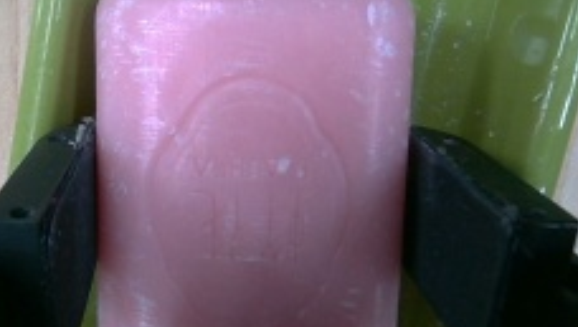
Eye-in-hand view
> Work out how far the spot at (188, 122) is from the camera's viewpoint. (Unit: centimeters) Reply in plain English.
The estimated depth of the spot at (188, 122) from the camera is 7.6 cm.
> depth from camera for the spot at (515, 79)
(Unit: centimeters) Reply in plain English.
Seen from the camera, the spot at (515, 79) lies at a depth of 10.2 cm.
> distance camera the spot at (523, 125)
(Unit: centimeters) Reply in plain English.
In camera coordinates, the spot at (523, 125) has a depth of 10.0 cm.
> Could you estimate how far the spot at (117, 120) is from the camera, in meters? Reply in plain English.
The distance from the camera to the spot at (117, 120) is 0.076 m.
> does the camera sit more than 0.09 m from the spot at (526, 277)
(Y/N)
N
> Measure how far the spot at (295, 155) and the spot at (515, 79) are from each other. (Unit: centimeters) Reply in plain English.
Taking depth into account, the spot at (295, 155) and the spot at (515, 79) are 4.7 cm apart.
